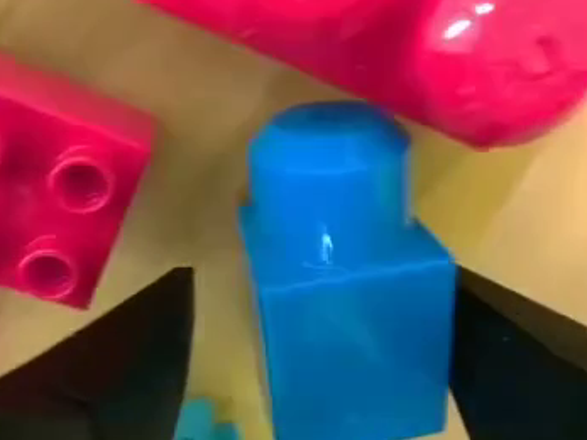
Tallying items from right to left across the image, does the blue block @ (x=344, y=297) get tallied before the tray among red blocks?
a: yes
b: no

a

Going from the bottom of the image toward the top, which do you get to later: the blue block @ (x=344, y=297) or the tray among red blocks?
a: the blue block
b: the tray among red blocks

b

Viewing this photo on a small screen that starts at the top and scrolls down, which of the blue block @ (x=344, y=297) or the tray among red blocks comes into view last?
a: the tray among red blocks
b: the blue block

b

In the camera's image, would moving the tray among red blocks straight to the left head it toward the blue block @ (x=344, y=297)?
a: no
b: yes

a

